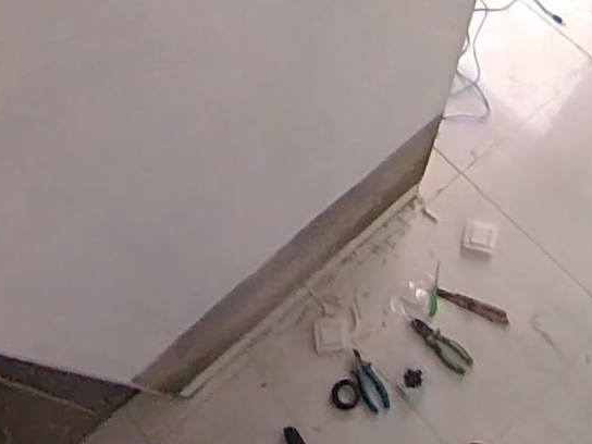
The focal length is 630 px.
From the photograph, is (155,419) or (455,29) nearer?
(455,29)

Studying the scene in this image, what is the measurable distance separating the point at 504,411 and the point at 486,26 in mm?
1188

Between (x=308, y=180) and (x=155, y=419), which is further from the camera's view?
(x=155, y=419)

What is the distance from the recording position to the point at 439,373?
1625 mm

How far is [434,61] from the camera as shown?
109.6cm

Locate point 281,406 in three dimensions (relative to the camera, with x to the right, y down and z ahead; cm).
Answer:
(-3.7, 47.3, 163.0)

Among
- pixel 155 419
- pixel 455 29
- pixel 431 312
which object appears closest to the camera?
pixel 455 29

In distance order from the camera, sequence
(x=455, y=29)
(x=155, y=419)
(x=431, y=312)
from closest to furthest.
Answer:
(x=455, y=29) < (x=155, y=419) < (x=431, y=312)

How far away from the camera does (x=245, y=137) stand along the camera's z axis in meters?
1.015

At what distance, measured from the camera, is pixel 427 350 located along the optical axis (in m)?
1.639

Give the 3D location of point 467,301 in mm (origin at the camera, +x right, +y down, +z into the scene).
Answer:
(476, 222, 1749)

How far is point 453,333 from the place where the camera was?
68.35 inches

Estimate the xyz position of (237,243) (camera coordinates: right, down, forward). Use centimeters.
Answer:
(-10.7, 3.9, 116.7)

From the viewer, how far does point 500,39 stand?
2008 millimetres

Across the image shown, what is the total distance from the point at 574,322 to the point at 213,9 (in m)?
1.479

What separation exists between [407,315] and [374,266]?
212 mm

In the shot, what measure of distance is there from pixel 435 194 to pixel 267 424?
0.794 meters

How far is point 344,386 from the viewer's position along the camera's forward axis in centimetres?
162.6

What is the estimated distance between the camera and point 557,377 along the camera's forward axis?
5.496 ft

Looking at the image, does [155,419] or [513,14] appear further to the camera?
[513,14]

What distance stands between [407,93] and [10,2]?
82.6 centimetres

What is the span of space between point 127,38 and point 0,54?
0.103 m

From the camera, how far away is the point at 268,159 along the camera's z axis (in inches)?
42.47
